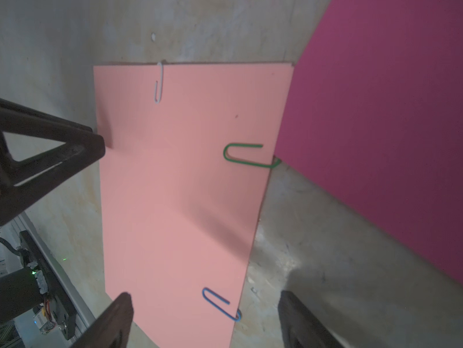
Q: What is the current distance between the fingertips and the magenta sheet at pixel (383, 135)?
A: 9.4 cm.
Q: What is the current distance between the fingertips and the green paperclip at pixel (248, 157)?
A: 6.7 cm.
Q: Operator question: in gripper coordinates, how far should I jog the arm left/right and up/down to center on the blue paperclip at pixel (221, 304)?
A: Right by 0.8 cm and down by 3.2 cm.
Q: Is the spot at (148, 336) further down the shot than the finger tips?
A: Yes.
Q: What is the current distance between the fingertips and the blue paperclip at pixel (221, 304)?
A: 3.8 cm.
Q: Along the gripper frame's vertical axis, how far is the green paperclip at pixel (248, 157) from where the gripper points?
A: Up by 5.6 cm.
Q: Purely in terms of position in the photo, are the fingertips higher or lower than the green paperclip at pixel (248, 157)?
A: Lower.
